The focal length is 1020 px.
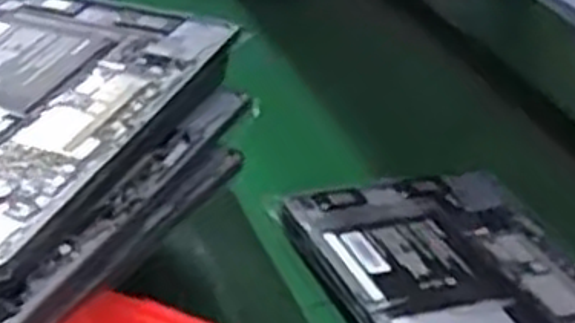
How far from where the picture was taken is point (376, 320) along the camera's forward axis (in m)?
0.62

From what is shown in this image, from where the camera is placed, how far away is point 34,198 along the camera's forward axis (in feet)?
1.47

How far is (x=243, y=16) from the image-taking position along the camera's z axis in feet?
3.80

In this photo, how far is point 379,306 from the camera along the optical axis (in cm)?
63.1

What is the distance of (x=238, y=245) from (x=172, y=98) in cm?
17.9

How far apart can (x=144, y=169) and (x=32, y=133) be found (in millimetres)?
62

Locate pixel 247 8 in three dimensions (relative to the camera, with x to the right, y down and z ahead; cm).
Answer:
(-4.5, -17.4, 115.6)

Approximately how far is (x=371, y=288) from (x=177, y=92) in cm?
19.9

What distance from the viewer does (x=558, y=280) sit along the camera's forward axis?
67.7cm

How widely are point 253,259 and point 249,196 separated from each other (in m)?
0.06

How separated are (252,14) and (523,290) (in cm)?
58.0

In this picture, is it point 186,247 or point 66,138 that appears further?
point 186,247

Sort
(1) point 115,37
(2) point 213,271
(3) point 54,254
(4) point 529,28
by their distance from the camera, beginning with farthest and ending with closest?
(4) point 529,28 → (2) point 213,271 → (1) point 115,37 → (3) point 54,254

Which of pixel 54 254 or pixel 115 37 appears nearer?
pixel 54 254

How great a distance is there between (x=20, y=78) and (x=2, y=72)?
0.040 ft

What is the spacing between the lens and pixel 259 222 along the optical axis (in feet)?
2.29

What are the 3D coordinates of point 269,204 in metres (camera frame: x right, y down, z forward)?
(-0.013, 0.030, 0.724)

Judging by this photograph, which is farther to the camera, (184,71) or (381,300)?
(381,300)

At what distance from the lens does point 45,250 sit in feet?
1.46

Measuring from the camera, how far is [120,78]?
1.788 feet

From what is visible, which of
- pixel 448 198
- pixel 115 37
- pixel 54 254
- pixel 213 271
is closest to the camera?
pixel 54 254

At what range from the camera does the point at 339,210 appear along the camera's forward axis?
71.9cm

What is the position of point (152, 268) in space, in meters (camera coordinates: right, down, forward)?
(-0.089, 0.071, 0.674)
